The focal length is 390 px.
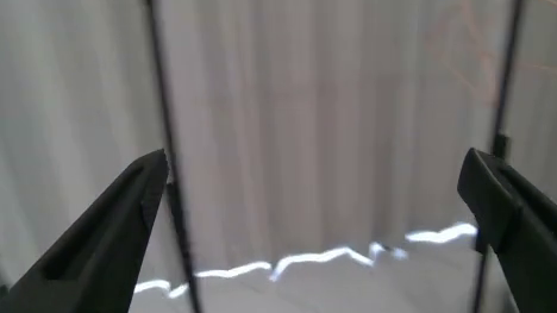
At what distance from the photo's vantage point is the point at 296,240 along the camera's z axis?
1644 mm

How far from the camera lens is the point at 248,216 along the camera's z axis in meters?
1.553

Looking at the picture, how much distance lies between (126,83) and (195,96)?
226 mm

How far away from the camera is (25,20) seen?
1.168 meters

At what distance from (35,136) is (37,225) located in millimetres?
333

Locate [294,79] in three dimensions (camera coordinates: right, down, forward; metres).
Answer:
(0.059, -0.275, 1.391)

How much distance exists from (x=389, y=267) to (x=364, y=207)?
0.909 feet

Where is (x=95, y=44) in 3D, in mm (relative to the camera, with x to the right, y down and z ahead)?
(-572, -350, 1224)

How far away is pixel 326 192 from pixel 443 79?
2.066 feet

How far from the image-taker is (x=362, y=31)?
1361mm

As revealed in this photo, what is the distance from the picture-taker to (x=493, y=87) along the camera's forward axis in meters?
1.526

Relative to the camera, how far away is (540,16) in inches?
57.60

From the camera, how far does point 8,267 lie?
55.03 inches

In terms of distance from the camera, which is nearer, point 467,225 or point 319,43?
point 319,43

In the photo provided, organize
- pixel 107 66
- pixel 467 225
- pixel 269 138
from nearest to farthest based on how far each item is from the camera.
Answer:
pixel 107 66 < pixel 269 138 < pixel 467 225

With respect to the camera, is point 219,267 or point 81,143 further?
point 219,267

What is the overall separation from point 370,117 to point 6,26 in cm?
123.0

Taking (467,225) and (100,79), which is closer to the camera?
(100,79)

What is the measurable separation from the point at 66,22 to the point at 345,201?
1.184 meters

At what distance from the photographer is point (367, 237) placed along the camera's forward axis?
1636mm

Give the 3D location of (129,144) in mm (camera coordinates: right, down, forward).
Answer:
(-520, -40, 1352)

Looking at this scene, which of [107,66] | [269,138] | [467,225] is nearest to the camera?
[107,66]

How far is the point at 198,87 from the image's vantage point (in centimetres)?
134.1
